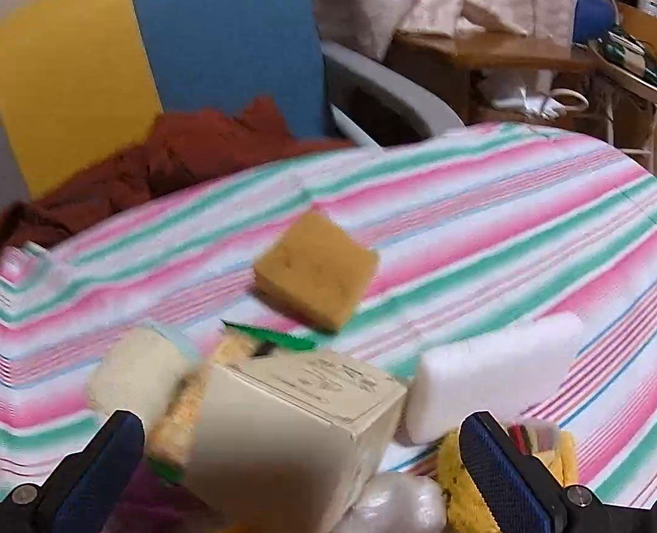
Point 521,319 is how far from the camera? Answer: I'd say 23.5 cm.
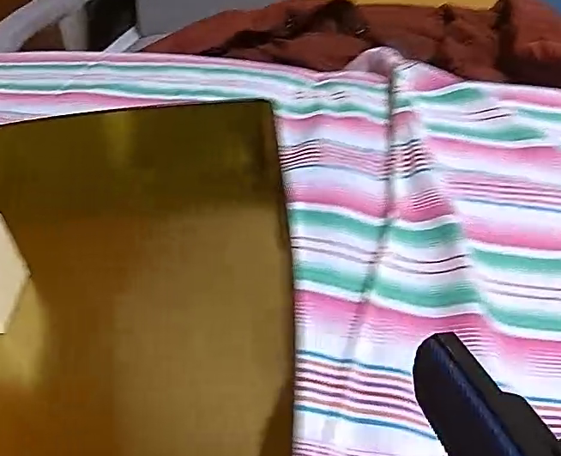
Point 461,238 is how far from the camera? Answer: I'd say 30.0 cm.
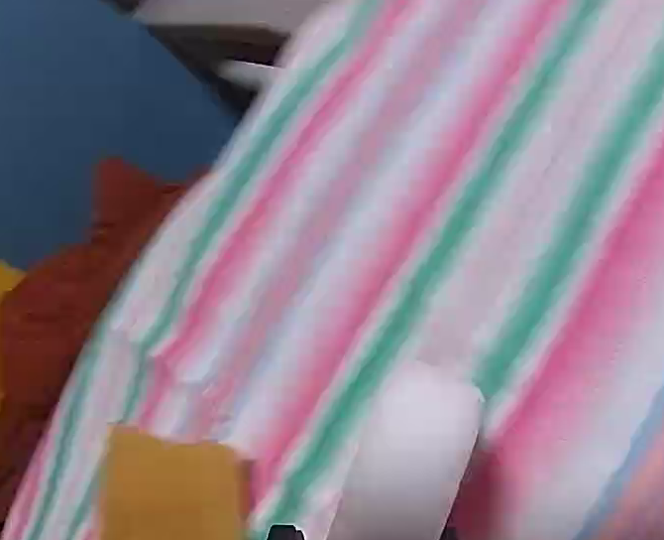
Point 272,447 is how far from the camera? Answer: I'd say 22.6 cm.
